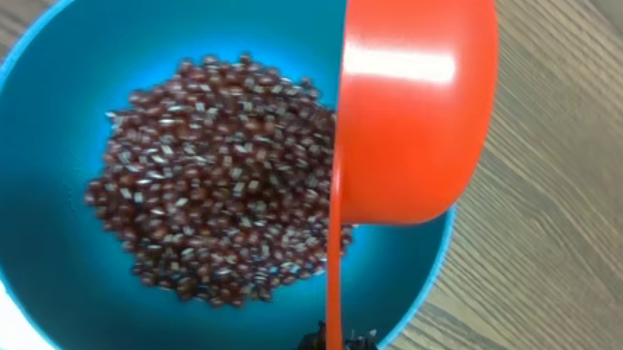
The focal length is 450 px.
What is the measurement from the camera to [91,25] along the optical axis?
176 mm

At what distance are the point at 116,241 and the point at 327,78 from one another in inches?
4.73

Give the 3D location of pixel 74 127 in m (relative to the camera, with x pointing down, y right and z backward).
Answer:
(-0.019, -0.096, -0.194)

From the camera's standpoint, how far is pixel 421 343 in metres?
0.270

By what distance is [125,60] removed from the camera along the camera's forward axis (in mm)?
202

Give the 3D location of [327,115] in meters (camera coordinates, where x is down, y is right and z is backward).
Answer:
(-0.029, 0.008, -0.225)

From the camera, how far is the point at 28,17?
0.845ft

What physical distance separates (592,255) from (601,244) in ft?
0.036

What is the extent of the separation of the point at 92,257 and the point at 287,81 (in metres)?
0.115

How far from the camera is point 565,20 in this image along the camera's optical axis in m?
0.326

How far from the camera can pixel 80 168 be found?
19.6 centimetres

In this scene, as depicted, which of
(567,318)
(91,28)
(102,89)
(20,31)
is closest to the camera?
(91,28)

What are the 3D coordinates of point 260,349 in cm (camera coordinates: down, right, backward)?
(7.4, -2.1, -19.2)

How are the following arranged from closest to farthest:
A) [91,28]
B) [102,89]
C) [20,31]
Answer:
[91,28], [102,89], [20,31]

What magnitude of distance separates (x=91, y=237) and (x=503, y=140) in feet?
0.825

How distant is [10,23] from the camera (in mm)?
256

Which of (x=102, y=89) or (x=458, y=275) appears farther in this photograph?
(x=458, y=275)

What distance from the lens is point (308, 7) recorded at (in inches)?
7.52

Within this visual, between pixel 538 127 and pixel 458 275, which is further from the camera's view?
pixel 538 127

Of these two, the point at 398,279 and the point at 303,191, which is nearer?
the point at 398,279

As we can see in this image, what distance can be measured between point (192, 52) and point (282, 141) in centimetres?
5.9

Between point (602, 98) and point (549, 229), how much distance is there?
111 millimetres

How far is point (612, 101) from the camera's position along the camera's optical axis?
1.062 feet
